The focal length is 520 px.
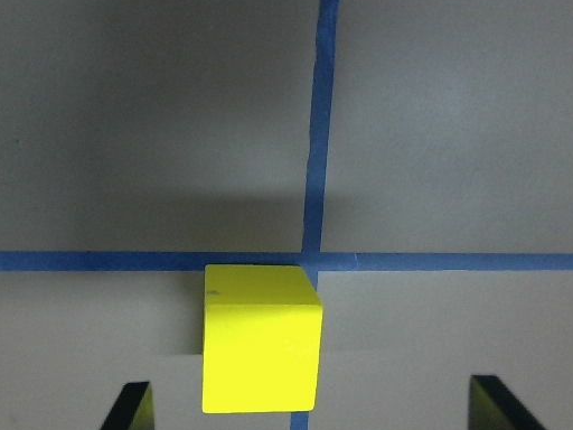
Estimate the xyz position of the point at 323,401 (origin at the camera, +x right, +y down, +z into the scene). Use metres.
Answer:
(0.020, 0.101, 0.284)

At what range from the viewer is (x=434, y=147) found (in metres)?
0.262

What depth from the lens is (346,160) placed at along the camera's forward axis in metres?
0.256

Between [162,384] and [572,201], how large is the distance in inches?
9.29

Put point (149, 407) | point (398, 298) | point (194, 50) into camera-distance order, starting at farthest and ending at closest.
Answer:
point (398, 298) → point (194, 50) → point (149, 407)

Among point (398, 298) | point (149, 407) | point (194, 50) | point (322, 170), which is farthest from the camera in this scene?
point (398, 298)

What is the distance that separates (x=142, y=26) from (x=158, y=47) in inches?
0.44

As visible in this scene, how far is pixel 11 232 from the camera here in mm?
237

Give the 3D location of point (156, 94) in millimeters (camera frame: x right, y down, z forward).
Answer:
(-60, -55, 234)

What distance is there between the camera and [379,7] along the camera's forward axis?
0.242m

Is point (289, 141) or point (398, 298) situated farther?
point (398, 298)

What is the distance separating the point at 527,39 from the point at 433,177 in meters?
0.081

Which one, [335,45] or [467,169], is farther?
[467,169]

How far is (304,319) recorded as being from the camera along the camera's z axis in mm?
214

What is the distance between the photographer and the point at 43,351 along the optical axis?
253 mm

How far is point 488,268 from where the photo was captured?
28.3 centimetres

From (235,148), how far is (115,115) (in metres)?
0.057

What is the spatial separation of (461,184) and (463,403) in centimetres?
12.6

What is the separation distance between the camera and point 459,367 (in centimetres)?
29.4

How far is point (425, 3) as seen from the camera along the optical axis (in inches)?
9.66

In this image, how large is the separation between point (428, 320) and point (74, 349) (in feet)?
0.603

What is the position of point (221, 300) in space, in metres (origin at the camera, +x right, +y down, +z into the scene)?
(-0.027, 0.035, 0.213)

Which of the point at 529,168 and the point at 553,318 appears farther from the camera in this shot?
the point at 553,318
